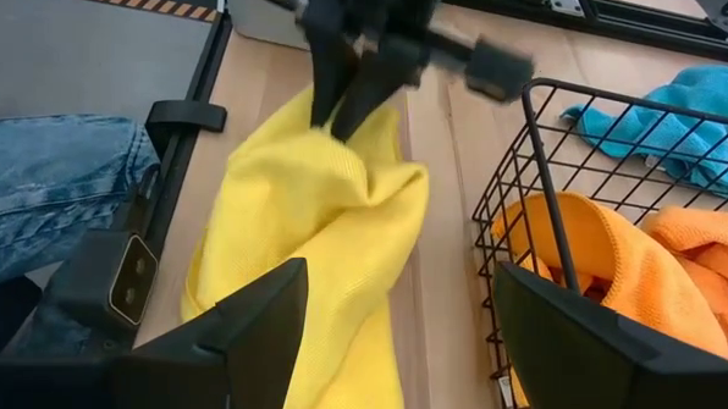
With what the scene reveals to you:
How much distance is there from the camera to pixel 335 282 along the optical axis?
0.726 feet

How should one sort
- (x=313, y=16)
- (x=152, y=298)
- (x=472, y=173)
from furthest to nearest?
1. (x=472, y=173)
2. (x=152, y=298)
3. (x=313, y=16)

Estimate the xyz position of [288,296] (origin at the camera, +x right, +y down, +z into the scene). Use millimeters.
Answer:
(-16, 19, 84)

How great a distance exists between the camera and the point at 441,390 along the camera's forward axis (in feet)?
0.833

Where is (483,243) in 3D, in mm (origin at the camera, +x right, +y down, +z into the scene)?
(96, 31, 318)

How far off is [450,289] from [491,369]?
0.060 m

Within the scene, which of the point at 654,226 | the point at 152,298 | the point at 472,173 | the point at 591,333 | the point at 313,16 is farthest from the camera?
the point at 472,173

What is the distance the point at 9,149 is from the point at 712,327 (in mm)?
518

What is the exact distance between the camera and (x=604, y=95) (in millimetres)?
257

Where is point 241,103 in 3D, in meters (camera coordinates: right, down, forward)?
(-0.109, -0.090, 0.353)

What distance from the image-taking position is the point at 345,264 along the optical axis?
0.740ft

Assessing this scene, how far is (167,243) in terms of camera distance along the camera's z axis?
273 mm

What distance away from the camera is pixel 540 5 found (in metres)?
0.524

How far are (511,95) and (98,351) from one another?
265 millimetres

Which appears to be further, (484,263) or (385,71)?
(484,263)

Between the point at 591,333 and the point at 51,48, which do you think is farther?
the point at 51,48

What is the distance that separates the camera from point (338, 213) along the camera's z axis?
242 millimetres

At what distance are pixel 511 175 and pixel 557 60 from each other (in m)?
0.223

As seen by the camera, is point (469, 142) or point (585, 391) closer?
point (585, 391)

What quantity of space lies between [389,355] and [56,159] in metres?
0.324

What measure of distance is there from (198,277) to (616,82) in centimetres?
52.6

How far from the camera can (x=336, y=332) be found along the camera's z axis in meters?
0.221

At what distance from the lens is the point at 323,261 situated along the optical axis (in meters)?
0.227
